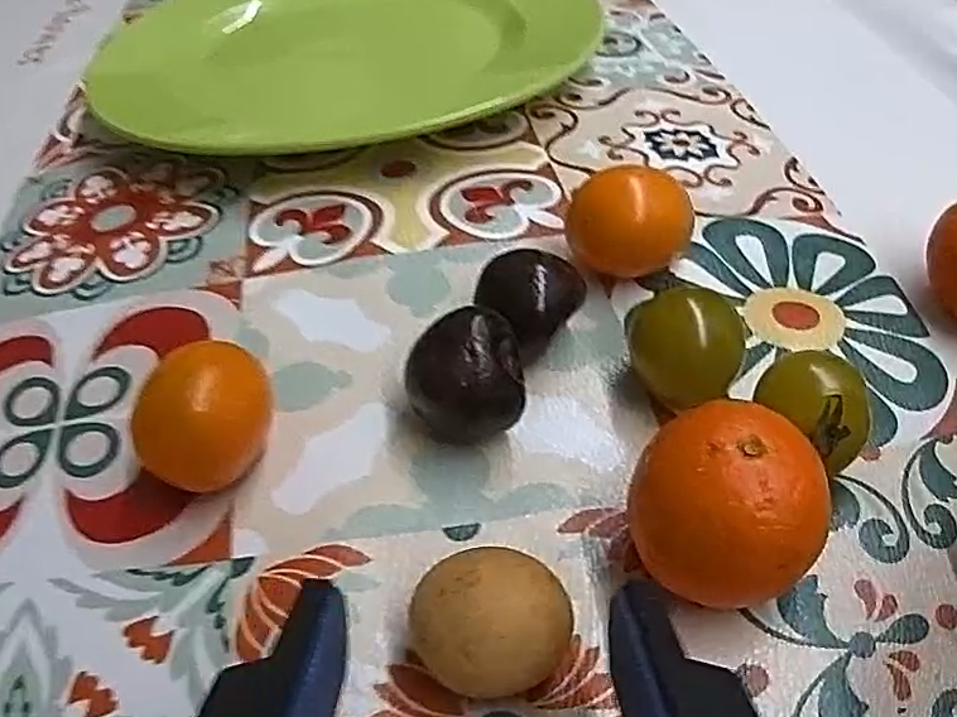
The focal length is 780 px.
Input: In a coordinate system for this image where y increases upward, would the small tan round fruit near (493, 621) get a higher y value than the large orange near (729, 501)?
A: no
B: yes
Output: A
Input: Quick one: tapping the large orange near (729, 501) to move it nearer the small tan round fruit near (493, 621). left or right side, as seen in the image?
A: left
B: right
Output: B
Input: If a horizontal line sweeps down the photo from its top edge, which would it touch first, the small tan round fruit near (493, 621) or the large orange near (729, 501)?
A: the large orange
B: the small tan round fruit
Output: A
